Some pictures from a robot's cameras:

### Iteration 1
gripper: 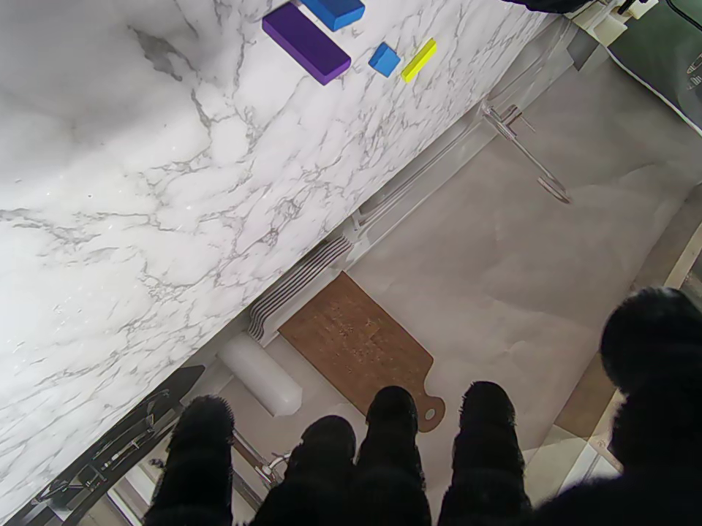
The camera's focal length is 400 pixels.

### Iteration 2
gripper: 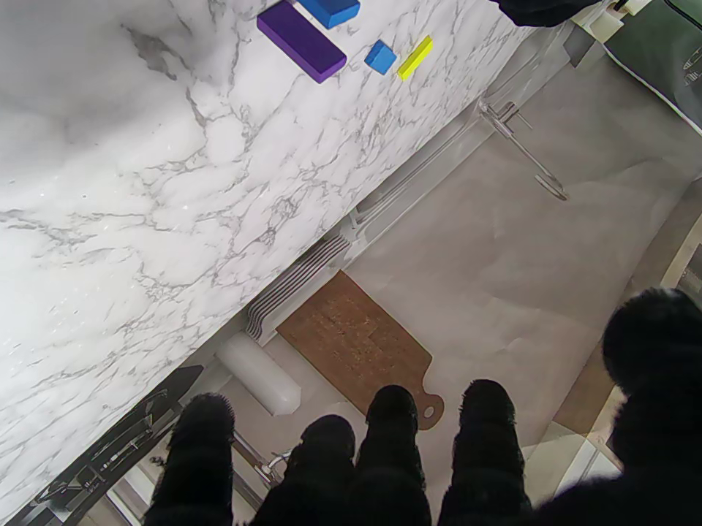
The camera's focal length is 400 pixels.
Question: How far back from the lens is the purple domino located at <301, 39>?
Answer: approximately 200 millimetres

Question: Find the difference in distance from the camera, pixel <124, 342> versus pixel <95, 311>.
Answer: approximately 84 millimetres

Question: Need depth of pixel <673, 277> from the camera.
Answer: approximately 891 millimetres

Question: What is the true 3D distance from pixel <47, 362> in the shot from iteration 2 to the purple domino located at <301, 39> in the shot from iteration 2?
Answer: approximately 280 millimetres

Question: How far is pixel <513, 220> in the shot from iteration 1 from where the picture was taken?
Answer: approximately 855 millimetres

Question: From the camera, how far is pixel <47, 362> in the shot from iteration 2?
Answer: approximately 295 millimetres

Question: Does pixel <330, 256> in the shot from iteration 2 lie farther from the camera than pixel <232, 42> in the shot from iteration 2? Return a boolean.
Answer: true

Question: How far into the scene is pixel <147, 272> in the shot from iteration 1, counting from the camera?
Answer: approximately 312 millimetres

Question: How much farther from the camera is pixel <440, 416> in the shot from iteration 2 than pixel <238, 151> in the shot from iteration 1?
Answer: 406 millimetres

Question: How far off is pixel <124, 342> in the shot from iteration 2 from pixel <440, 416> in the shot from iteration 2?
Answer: approximately 514 millimetres

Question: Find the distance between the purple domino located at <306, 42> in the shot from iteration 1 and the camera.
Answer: approximately 201 millimetres

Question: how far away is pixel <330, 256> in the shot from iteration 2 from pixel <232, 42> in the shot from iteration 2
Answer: approximately 567 millimetres

